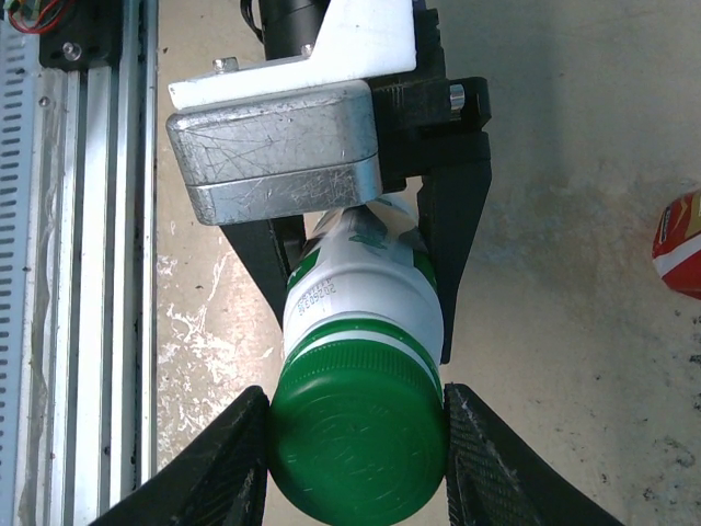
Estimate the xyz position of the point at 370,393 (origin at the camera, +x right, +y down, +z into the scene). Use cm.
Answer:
(0.4, 2.6, 8.5)

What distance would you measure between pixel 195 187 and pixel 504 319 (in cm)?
25.0

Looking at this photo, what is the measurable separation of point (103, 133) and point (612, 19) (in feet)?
1.325

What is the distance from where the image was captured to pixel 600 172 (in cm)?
29.2

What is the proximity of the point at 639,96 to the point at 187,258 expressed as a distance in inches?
13.61

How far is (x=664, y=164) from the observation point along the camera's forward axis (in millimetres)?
286

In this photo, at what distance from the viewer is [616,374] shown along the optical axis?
0.275 metres

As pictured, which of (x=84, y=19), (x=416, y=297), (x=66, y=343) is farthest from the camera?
(x=84, y=19)

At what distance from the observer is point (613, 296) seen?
28.1 cm

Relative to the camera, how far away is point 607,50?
30.1 cm

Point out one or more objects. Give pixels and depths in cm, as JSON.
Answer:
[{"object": "bottle", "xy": [367, 296], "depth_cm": 11.4}, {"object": "dark green cap", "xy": [357, 437], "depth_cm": 8.7}]

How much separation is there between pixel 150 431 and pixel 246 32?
0.321 m

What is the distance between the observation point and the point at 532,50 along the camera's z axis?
310 mm

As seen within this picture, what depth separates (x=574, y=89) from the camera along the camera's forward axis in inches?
11.88

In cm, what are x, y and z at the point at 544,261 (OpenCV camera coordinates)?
(13.2, 0.1, 29.1)

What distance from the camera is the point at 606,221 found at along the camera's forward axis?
28.8cm

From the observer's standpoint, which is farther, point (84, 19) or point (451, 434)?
point (84, 19)
